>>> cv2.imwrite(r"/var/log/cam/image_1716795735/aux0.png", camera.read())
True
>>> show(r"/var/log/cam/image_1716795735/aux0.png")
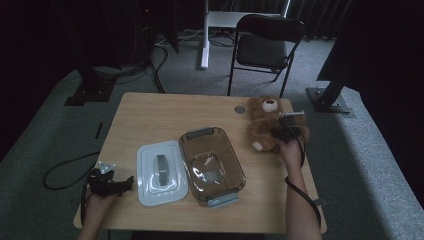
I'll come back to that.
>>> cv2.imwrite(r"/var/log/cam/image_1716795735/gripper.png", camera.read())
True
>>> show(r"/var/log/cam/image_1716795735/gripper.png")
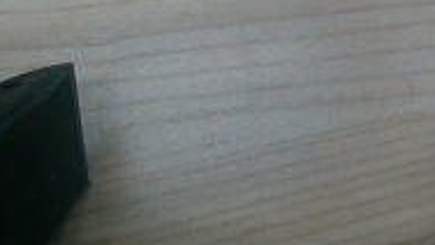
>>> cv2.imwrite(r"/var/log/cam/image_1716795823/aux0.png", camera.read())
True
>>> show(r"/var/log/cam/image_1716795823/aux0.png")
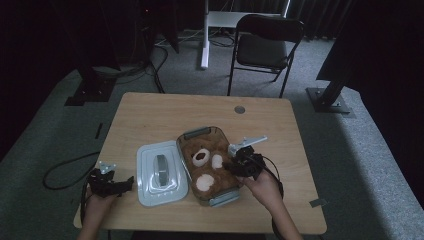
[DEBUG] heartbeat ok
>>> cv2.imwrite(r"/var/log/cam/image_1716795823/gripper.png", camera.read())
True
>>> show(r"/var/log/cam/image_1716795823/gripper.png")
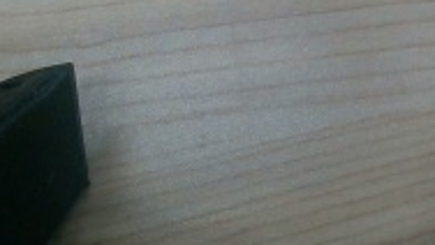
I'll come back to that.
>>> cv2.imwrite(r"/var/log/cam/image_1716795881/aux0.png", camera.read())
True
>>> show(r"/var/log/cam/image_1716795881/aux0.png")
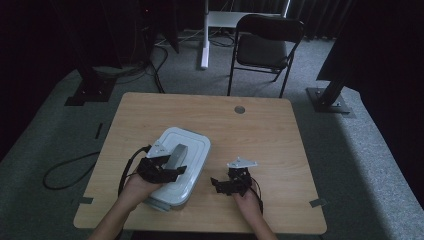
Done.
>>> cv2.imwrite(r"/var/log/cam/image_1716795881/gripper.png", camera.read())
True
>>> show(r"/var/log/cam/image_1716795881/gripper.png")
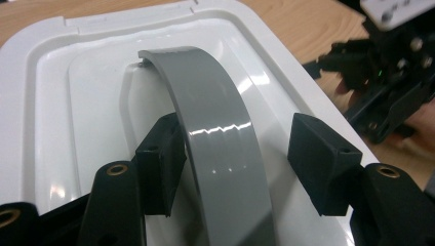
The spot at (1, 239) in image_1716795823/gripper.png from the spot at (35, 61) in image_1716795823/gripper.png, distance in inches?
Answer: 2.0 inches
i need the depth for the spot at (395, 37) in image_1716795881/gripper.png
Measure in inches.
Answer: 6.9 inches
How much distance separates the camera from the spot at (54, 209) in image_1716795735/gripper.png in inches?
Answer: 3.2 inches
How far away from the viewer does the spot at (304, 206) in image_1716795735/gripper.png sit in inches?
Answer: 3.9 inches
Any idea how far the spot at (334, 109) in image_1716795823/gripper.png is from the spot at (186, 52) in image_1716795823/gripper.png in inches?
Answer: 1.4 inches
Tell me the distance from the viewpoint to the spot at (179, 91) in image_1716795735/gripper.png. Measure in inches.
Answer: 4.3 inches
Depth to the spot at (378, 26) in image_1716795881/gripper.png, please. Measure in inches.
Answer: 7.0 inches
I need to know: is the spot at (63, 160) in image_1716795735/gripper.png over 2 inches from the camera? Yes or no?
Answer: Yes
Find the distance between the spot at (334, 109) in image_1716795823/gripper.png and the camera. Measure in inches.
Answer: 4.1 inches
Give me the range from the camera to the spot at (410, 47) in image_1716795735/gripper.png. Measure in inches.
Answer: 4.2 inches
